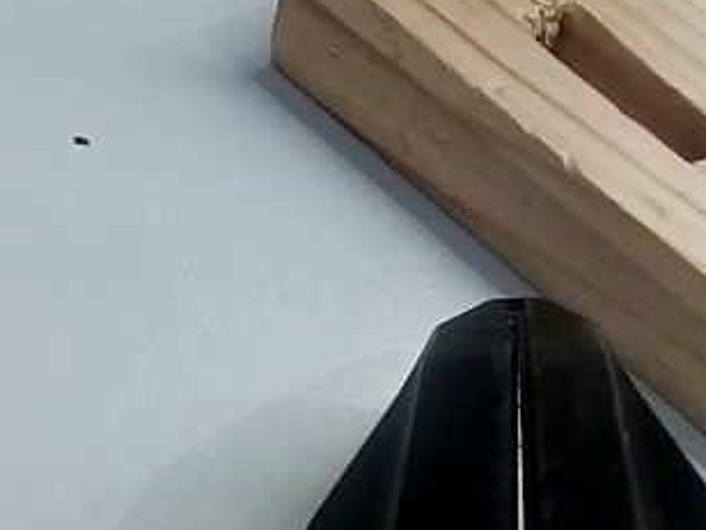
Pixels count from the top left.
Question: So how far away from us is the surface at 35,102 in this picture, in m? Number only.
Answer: 0.115

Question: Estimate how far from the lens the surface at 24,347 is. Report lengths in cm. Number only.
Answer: 9.7

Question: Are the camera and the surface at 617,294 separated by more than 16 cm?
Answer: no

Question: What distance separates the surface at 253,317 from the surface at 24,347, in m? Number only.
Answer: 0.027

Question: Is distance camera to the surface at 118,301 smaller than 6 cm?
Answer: no

